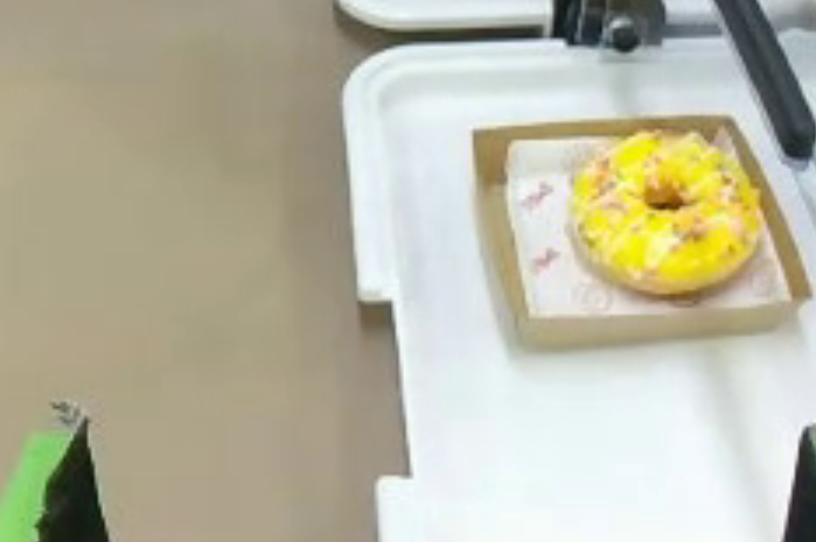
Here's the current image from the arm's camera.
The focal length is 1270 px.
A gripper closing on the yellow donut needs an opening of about 9.3 centimeters.
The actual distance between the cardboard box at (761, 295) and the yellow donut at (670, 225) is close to 5.6 centimeters.
